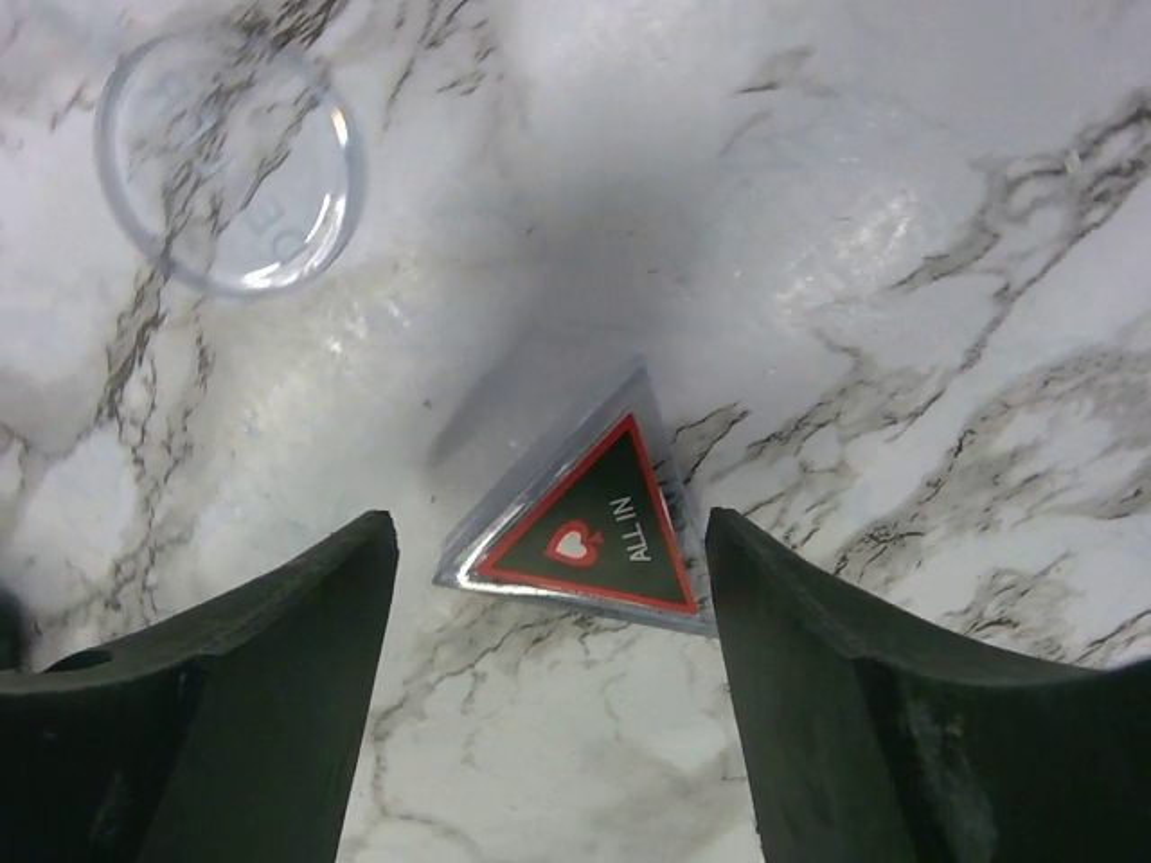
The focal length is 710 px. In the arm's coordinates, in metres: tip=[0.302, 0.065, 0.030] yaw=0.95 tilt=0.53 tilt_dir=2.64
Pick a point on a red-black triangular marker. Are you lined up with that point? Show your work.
Red-black triangular marker: pixel (597, 538)
Where the gripper would land: (557, 500)
Error right in the image ≈ 0.009 m
Error up in the image ≈ -0.009 m
Image right, in the arm's axes = (cos(yaw), sin(yaw)) = (cos(0.95), sin(0.95)) = (0.582, 0.813)
Image up, in the arm's axes = (-sin(yaw), cos(yaw)) = (-0.813, 0.582)
Move = error right · image right + error up · image up = 0.009 · (0.582, 0.813) + (-0.009) · (-0.813, 0.582) = (0.013, 0.002) m
New position = tip + move = (0.302, 0.065) + (0.013, 0.002) = (0.315, 0.067) m
Distance to move = √(0.013² + 0.002²) = 0.013 m
Lined up (within 0.02 m)? 0.013 < 0.02, so yes
